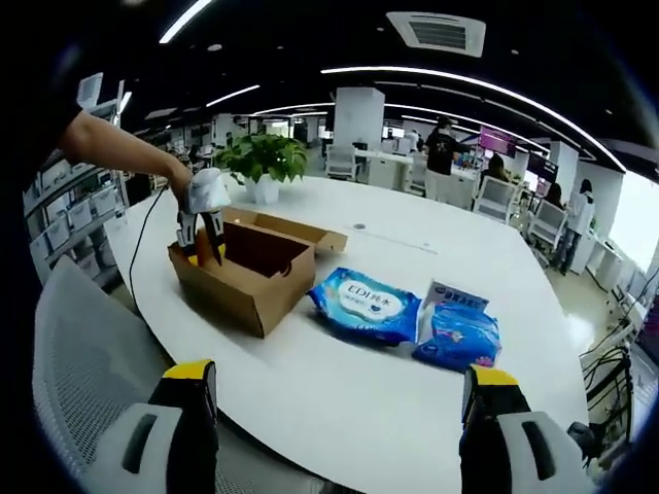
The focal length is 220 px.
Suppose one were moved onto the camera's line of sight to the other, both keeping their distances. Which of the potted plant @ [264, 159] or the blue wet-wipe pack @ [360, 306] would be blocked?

the potted plant

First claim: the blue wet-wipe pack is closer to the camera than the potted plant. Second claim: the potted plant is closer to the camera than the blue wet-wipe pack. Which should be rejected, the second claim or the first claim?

the second claim

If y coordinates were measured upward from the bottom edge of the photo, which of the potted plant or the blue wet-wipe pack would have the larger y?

the potted plant

